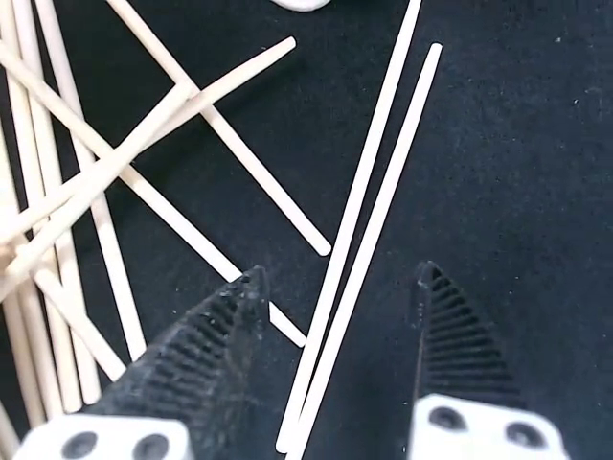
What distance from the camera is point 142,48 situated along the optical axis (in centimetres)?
16.5

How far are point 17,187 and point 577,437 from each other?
0.246 m

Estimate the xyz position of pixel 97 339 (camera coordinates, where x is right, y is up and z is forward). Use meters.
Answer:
(-0.072, -0.041, 0.154)

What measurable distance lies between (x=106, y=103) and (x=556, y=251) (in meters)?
0.194

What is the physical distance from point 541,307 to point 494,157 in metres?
0.067

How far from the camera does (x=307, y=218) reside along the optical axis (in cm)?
17.3

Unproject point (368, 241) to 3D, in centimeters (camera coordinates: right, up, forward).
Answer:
(2.7, -0.7, 17.5)

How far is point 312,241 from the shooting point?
0.171 meters

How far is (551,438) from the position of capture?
2.89 inches

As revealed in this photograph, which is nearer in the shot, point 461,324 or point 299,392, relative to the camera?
point 461,324

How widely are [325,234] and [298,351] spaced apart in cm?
4.7

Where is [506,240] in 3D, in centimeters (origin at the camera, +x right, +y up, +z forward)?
(8.8, -0.7, 18.7)

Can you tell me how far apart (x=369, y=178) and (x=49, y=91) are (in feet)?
0.400

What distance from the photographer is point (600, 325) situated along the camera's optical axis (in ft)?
0.630

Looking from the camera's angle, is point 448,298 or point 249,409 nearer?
point 448,298

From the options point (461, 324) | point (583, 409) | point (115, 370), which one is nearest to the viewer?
point (461, 324)

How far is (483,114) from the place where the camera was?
188 millimetres

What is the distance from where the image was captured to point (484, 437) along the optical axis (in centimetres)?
7.5

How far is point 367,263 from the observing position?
17.4 cm

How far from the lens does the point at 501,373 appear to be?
0.302 ft

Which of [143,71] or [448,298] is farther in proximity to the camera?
[143,71]

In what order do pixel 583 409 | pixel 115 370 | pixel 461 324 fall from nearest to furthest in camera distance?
pixel 461 324 < pixel 115 370 < pixel 583 409

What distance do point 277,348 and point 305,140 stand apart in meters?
0.082
